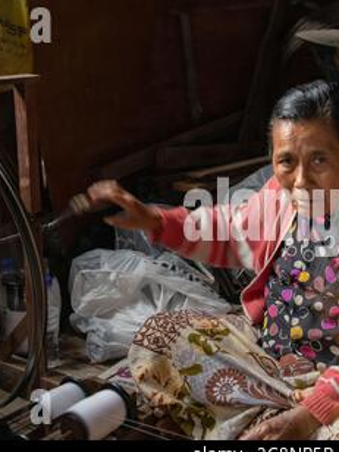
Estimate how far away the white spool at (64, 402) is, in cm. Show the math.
Opposite edges: (42, 421), (85, 390)
Actual size: about 13.4 cm
Size in pixels = sqrt((85 - 42)^2 + (421 - 390)^2) = 53 px
Focal length: about 760 px
Distance from the camera = focal length * actual size / size in pixels = 760 * 13.4 / 53 = 192.2 cm
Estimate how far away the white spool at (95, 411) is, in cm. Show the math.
Opposite edges: (68, 431), (125, 402)
Actual size: about 15.3 cm
Size in pixels = sqrt((125 - 68)^2 + (431 - 402)^2) = 64 px
Distance from the camera = focal length * actual size / size in pixels = 760 * 15.3 / 64 = 181.7 cm
